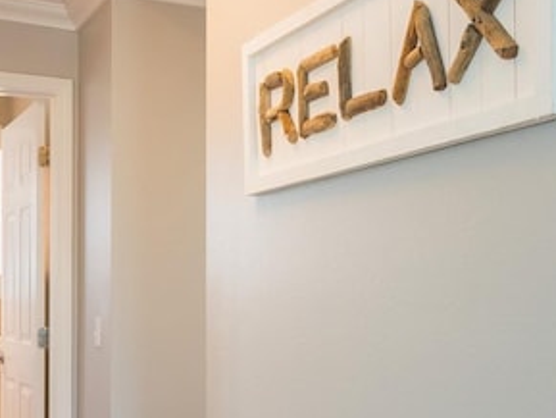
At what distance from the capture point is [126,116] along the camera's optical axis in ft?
10.8

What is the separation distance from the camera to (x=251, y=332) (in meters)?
1.95

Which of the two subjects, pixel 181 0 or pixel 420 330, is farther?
pixel 181 0

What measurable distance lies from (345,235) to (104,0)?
2.09 metres

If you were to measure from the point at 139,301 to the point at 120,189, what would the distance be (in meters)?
0.41

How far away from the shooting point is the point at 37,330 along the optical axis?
3.73 meters

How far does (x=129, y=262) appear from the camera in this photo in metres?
3.24

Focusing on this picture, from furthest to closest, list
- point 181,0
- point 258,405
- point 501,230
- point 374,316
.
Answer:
point 181,0 → point 258,405 → point 374,316 → point 501,230

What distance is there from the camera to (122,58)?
3309 mm

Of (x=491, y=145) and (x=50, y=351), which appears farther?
(x=50, y=351)

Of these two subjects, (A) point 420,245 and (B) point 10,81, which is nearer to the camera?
(A) point 420,245

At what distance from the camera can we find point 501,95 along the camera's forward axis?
1.19 m

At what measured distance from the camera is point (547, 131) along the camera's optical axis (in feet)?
3.72

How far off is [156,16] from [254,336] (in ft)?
5.92

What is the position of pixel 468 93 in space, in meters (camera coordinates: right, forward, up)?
(0.27, 1.25, 0.16)

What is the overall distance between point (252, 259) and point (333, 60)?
1.78ft

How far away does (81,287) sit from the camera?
3.57 metres

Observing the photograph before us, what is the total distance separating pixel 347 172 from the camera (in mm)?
1590

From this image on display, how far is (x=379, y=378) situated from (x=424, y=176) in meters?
0.35

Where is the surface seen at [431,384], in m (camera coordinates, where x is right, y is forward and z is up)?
(0.24, 1.33, -0.27)

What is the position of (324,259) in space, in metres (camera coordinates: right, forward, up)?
(0.09, 1.68, -0.10)

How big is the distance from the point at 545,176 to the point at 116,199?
91.2 inches

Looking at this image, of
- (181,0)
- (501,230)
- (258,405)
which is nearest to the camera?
(501,230)
